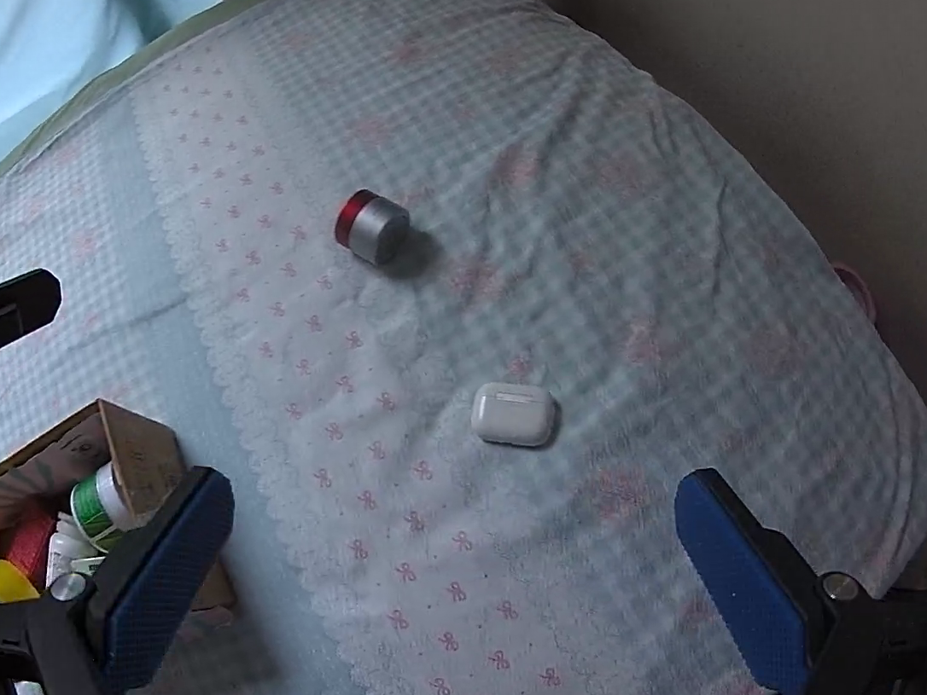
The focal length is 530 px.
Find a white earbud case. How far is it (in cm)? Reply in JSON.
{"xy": [512, 414], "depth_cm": 36.7}
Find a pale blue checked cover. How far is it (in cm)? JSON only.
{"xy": [621, 271], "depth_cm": 40.8}
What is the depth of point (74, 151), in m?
0.562
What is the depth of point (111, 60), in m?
0.800
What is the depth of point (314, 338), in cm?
42.7
